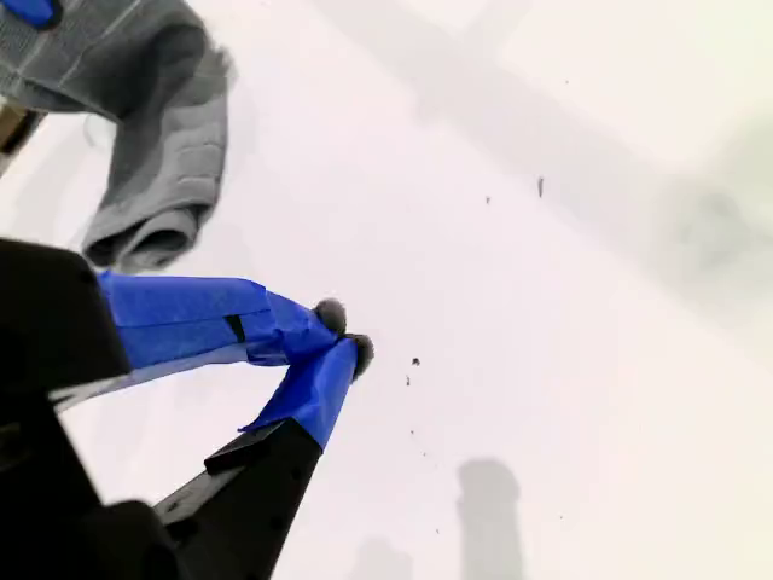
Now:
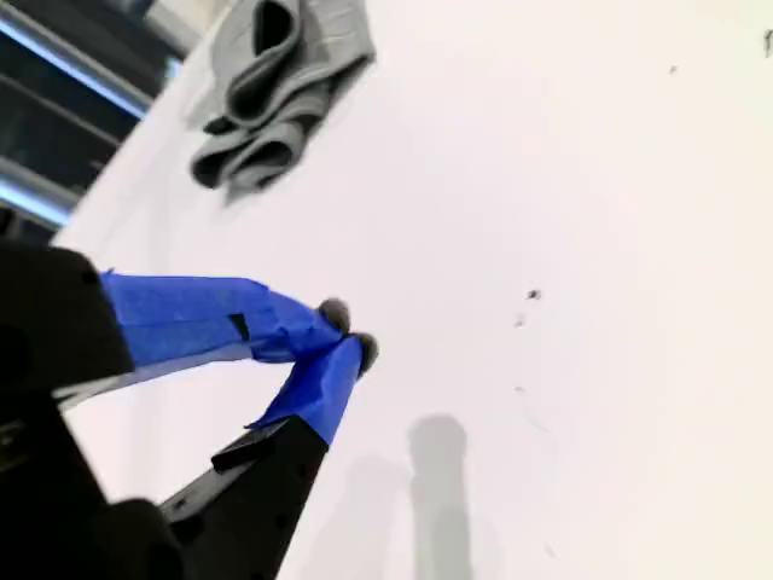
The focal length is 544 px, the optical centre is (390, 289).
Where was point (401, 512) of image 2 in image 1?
[346, 525]
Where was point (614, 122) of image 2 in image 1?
[452, 228]
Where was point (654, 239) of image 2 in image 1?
[486, 315]
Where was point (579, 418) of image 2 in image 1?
[455, 440]
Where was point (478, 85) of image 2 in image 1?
[353, 188]
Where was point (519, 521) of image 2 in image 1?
[427, 514]
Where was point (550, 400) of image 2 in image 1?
[436, 431]
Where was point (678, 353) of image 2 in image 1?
[506, 391]
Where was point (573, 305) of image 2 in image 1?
[442, 363]
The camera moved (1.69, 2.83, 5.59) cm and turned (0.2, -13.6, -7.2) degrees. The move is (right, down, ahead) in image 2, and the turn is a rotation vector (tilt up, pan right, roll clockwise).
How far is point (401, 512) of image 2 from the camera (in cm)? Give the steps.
In image 1: (346, 525)
Lens distortion: small
Corrected for the turn = (346, 525) rotated by (-0.2, 13.6, 7.2) degrees = (446, 529)
Disparity in x = 446 - 401 = 45 px
Pixels from centre = 446 - 390 = 56 px
Depth = (focal length · move right - pixels from centre · move ahead) / disparity = (544 · 1.69 - 56 · 5.59) / 45 = (919.36 - 313.04) / 45 = 606.32 / 45 = 13.5 cm
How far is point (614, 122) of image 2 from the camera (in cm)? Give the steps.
In image 1: (452, 228)
Lens distortion: small
Corrected for the turn = (452, 228) rotated by (-0.2, 13.6, 7.2) degrees = (596, 244)
Disparity in y = 244 - 122 = 122 px
Pixels from centre = 244 - 289 = -45 px
Depth = (focal length · move down - pixels from centre · move ahead) / disparity = (544 · 2.83 - (-45) · 5.59) / 122 = (1539.52 - (-251.55)) / 122 = 1791.07 / 122 = 14.7 cm
